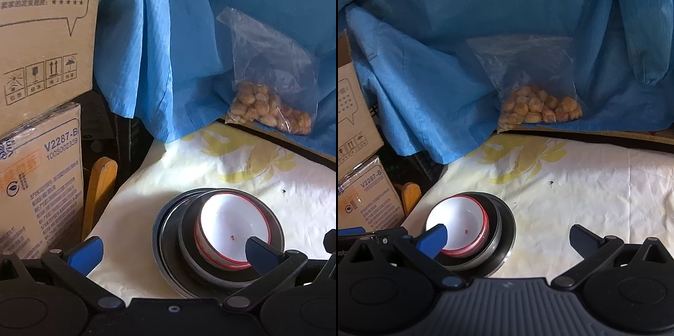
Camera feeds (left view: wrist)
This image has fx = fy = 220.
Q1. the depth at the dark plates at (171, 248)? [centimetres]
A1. About 23.6 centimetres from the camera.

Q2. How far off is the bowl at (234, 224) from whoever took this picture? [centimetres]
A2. Maybe 24.8 centimetres.

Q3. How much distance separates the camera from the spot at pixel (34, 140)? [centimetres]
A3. Around 18.5 centimetres.

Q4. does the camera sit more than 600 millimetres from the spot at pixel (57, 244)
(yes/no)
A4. No.

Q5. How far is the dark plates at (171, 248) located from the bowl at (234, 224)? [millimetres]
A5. Around 79 millimetres, point to point.

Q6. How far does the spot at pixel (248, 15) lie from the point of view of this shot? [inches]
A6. Approximately 12.1 inches.

